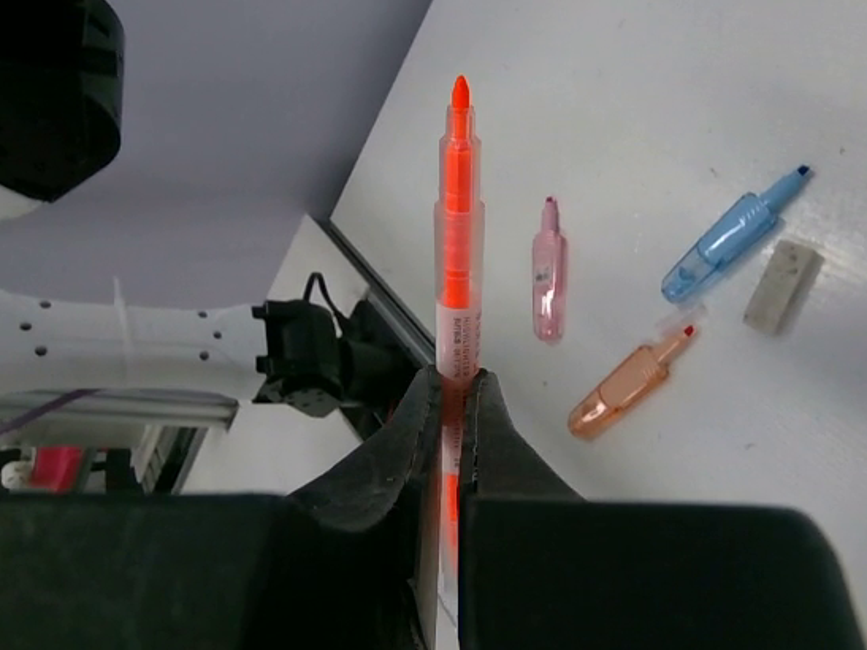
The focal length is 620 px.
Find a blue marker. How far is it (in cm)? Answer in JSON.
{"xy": [752, 216], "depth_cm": 37.6}
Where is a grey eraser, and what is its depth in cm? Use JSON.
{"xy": [791, 270], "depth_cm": 35.4}
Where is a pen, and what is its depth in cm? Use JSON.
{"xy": [460, 208], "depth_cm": 12.0}
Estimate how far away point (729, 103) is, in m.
0.412
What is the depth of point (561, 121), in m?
0.519
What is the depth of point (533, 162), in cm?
53.4
